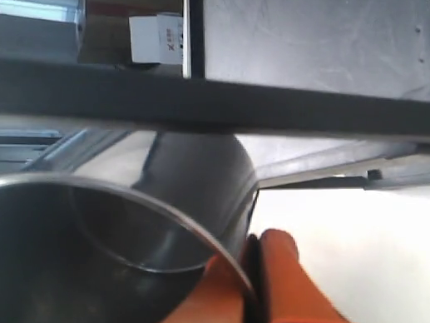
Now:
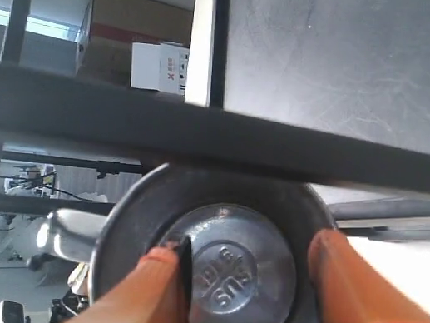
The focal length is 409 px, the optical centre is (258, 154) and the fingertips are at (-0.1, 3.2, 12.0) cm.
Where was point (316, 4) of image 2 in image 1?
out of view
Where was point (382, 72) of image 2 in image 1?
[340, 21]
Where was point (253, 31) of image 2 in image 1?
out of view
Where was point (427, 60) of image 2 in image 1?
[379, 3]
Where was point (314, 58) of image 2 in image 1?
[281, 13]
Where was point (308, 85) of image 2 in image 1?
[276, 41]
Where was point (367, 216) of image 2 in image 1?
[332, 165]
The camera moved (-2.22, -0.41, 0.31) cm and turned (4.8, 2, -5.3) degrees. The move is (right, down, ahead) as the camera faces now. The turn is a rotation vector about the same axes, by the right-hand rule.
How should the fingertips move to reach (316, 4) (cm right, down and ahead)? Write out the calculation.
In image 1: out of view, so can't triangulate
Depth ≈ 24.9 cm
Right of the camera = (x − centre x) × depth / focal length = (316 − 258) × 24.9 / 409 = 3.5 cm
Down from the camera = (y − centre y) × depth / focal length = (4 − 154) × 24.9 / 409 = -9.1 cm
From the fingertips = (right, down, depth) − fingertips = (3.5, -9.1, 24.9) − (-0.1, 3.2, 12.0) = (3.6, -12.3, 12.9) cm
Between the fingers? no
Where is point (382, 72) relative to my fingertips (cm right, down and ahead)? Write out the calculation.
In image 1: (340, 21)
Lens distortion: small
With the camera's turn undone = (340, 21) rotated by (-4.8, -2, 5.3) degrees = (334, 66)
Disparity in x = 334 − 382 = -48 px
Pixels from centre = 334 − 258 = 76 px
Depth = (focal length × move right − pixels from centre × move ahead) / disparity = (409 × (-2.22) − 76 × 0.31) / (-48) = (-907.98 − 23.56) / (-48) = -931.54 / (-48) = 19.4 cm
Right of the camera = (x − centre x) × depth / focal length = (382 − 258) × 19.4 / 409 = 5.9 cm
Down from the camera = (y − centre y) × depth / focal length = (72 − 154) × 19.4 / 409 = -3.9 cm
From the fingertips = (right, down, depth) − fingertips = (5.9, -3.9, 19.4) − (-0.1, 3.2, 12.0) = (6.0, -7.1, 7.4) cm
Between the fingers? no
